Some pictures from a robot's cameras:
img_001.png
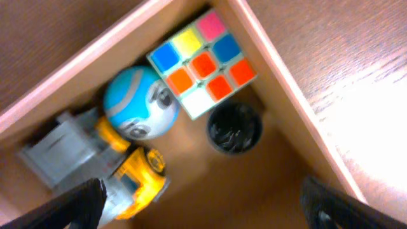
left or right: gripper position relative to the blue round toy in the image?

right

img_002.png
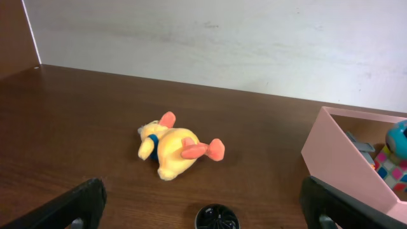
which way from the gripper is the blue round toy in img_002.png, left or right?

right

